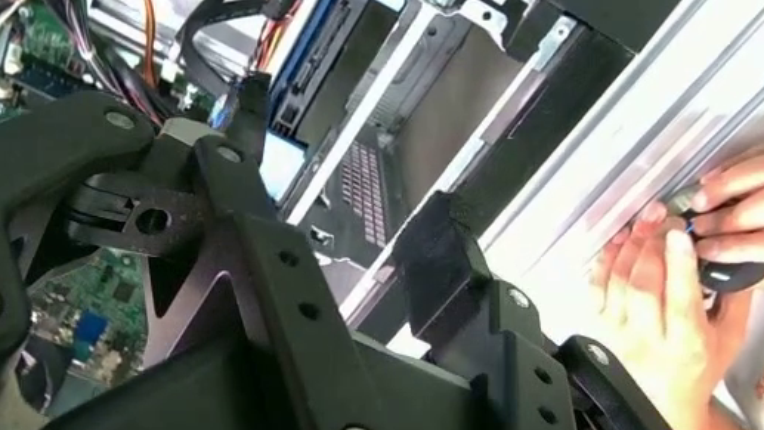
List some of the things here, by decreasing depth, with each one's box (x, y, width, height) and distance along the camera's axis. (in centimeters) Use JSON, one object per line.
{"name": "green circuit board", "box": [30, 250, 116, 136], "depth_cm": 46.3}
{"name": "green circuit board", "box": [13, 1, 73, 76], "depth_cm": 36.3}

